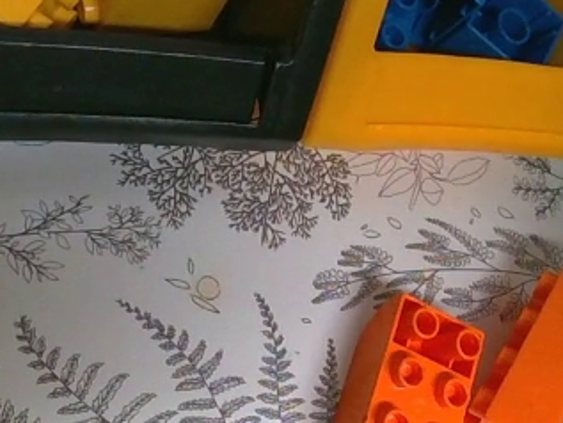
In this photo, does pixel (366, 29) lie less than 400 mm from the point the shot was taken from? Yes
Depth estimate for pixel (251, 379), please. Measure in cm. 20.7 cm
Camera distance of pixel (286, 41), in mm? 185 mm
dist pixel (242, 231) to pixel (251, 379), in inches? 1.8 in
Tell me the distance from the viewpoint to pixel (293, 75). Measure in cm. 18.6 cm
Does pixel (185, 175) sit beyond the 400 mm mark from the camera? No
